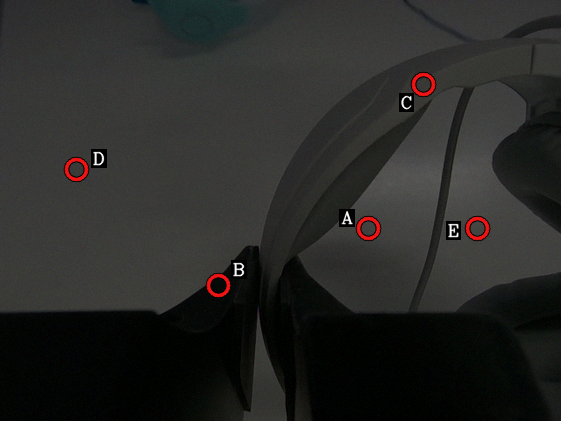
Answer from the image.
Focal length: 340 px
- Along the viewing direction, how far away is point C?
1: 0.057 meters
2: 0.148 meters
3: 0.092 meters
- 3: 0.092 meters
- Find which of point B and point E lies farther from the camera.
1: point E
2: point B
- 1: point E
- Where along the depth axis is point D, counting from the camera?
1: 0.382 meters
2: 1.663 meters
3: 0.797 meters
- 1: 0.382 meters
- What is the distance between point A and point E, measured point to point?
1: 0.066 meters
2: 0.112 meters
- 2: 0.112 meters
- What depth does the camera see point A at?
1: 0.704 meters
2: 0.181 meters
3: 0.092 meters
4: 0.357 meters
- 4: 0.357 meters
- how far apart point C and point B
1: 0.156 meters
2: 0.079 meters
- 2: 0.079 meters
